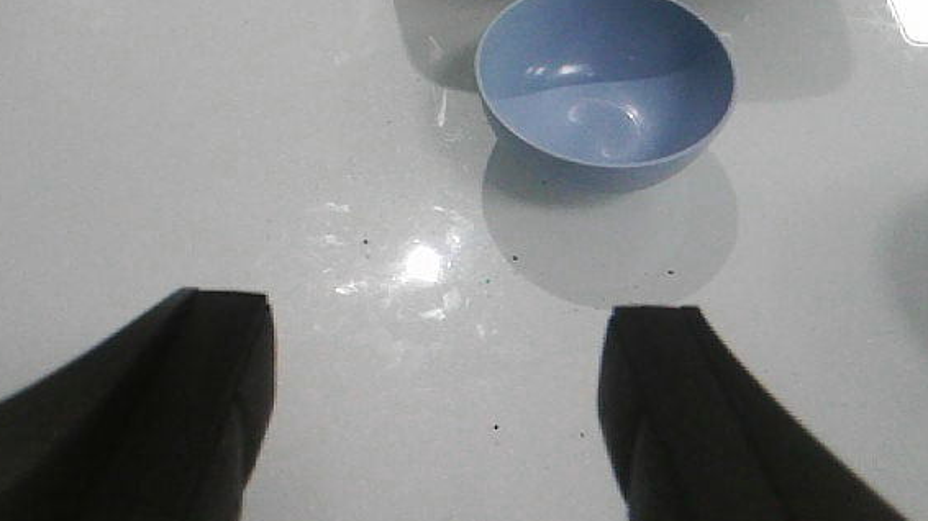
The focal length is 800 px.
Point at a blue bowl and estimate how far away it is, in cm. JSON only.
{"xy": [602, 72], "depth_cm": 48.0}
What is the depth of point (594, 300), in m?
0.40
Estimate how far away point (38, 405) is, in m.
0.08
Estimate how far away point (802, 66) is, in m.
0.49
